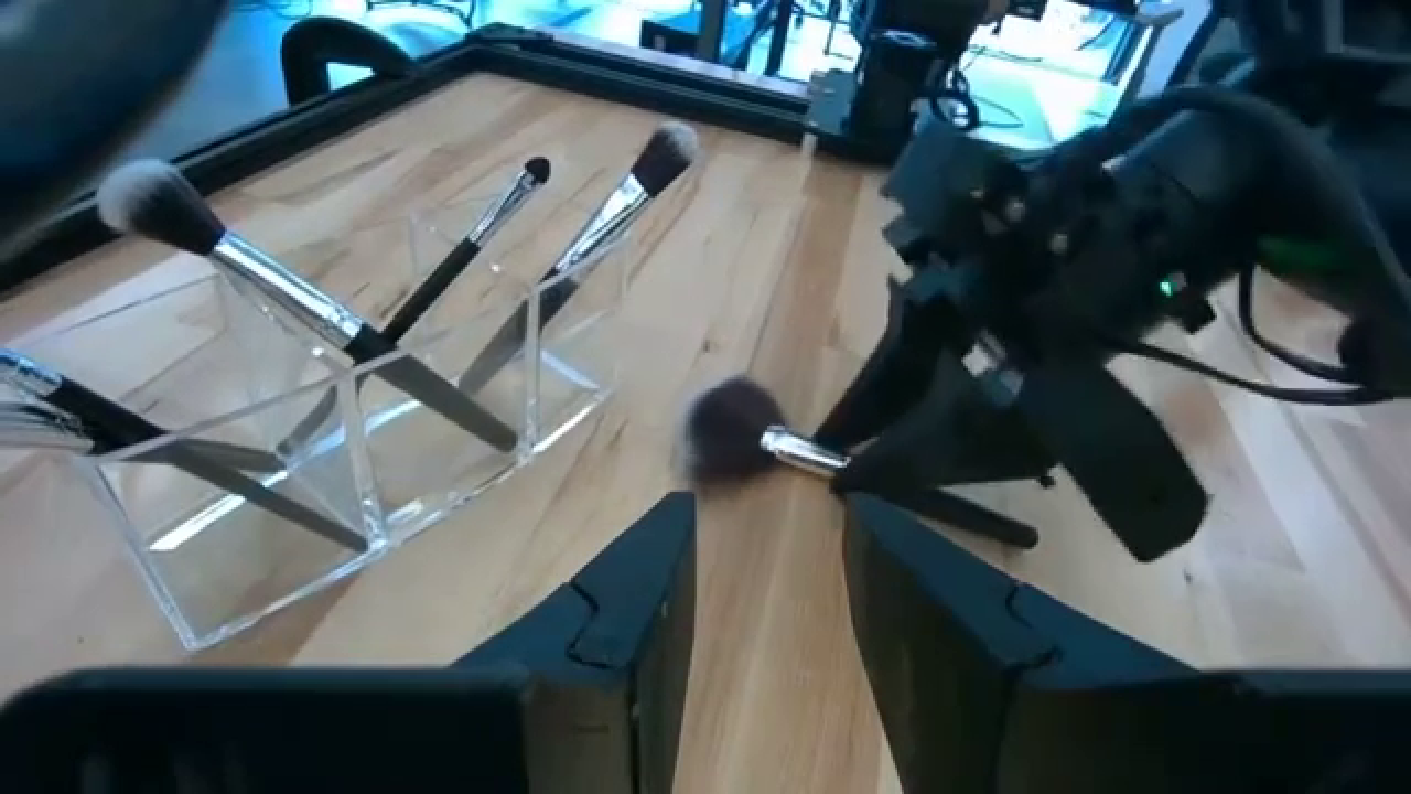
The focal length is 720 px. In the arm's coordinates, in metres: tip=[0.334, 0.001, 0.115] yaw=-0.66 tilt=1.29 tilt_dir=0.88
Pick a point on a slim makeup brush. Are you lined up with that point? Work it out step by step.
Slim makeup brush: pixel (673, 144)
Spot straight below the gripper: below the picture
Error right in the picture ~ -0.024 m
Error up in the picture ~ 0.186 m
Picture right, in the arm's axes = (cos(yaw), sin(yaw)) = (cos(-0.66), sin(-0.66)) = (0.790, -0.613)
Picture up, in the arm's axes = (-sin(yaw), cos(yaw)) = (0.613, 0.790)
Move = error right * picture right + error up * picture up = -0.024 * (0.790, -0.613) + 0.186 * (0.613, 0.790) = (0.095, 0.162) m
New position = tip + move = (0.334, 0.001) + (0.095, 0.162) = (0.429, 0.163) m
Length of the move = sqrt(0.095**2 + 0.162**2) = 0.188 m
Lined up (within 0.02 m)? 0.188 >= 0.02, so no
